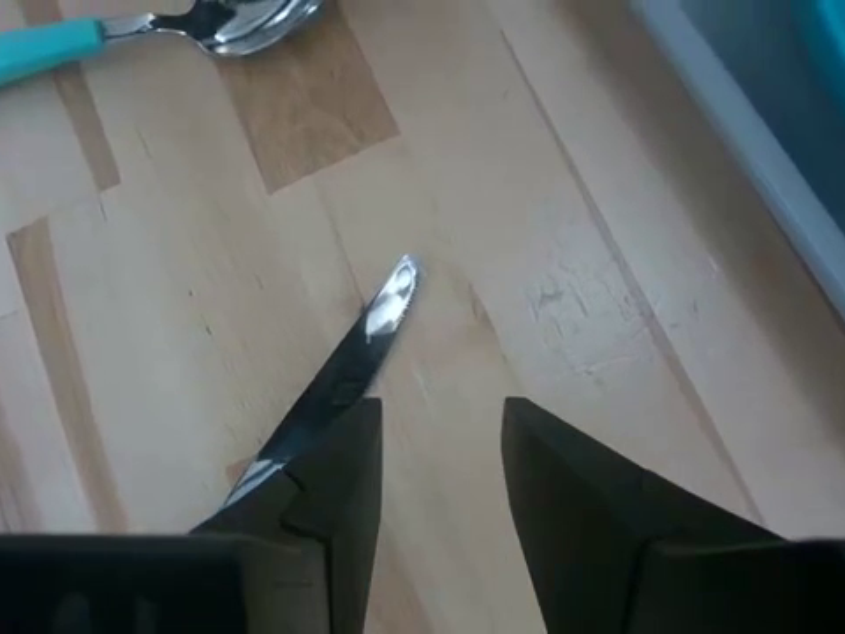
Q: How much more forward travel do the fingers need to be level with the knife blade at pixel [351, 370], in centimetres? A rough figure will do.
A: 6
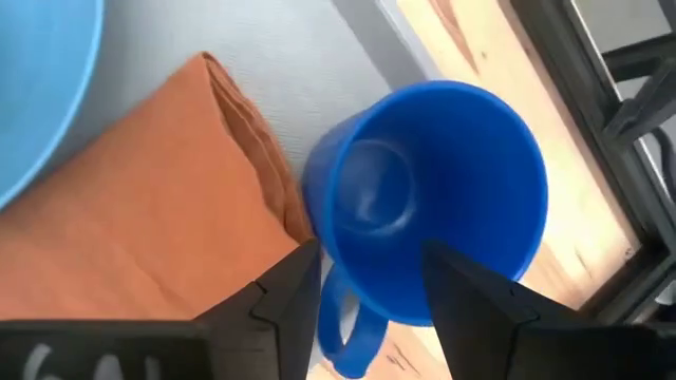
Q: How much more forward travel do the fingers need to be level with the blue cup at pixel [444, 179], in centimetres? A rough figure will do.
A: 7
